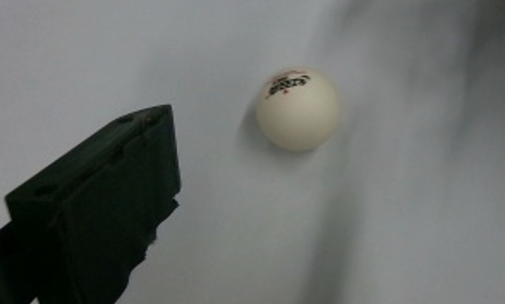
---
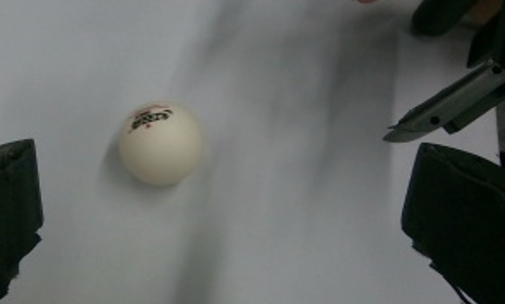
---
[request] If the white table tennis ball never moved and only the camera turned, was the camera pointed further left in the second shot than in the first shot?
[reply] No.
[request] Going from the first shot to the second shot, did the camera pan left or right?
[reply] Right.
